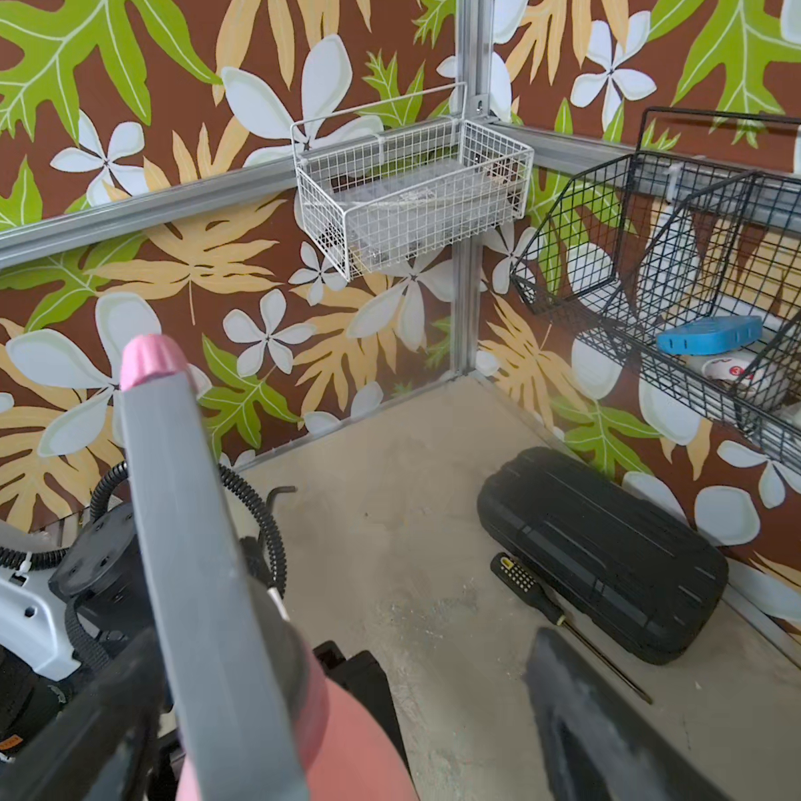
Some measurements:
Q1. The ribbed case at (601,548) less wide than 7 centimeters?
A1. no

